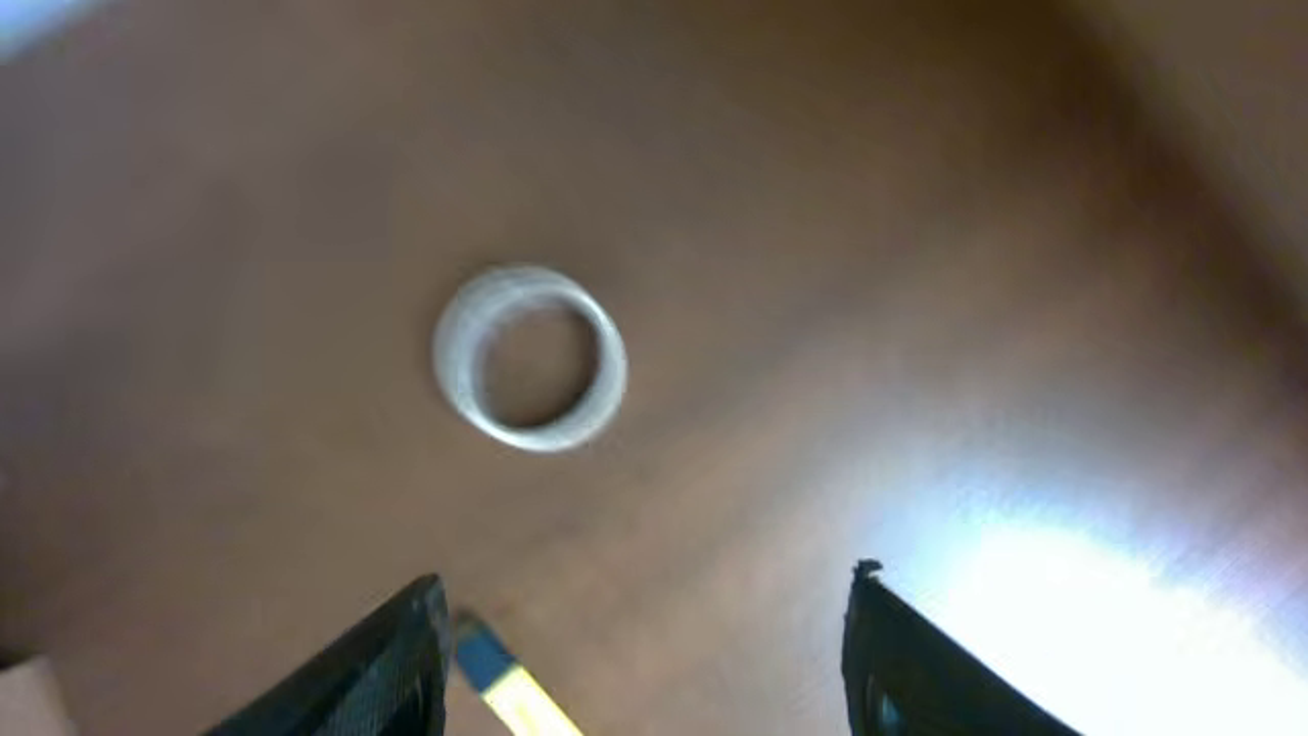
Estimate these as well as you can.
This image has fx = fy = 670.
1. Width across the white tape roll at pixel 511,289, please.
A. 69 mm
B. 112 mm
B
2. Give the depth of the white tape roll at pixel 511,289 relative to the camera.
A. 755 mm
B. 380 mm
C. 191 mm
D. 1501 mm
B
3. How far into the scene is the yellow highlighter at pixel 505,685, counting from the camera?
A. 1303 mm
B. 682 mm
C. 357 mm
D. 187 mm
C
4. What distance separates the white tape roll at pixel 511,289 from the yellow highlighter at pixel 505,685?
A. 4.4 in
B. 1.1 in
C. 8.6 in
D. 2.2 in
C
